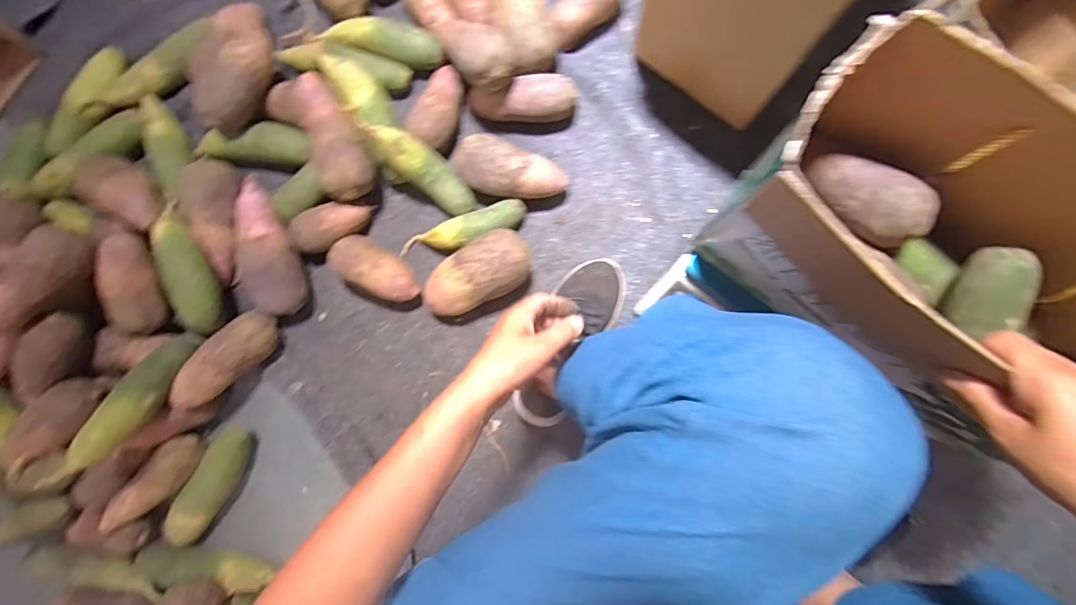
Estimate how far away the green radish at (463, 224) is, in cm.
68.3
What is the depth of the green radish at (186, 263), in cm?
68.3
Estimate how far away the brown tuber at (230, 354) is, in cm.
67.6
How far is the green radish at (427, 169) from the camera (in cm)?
67.1
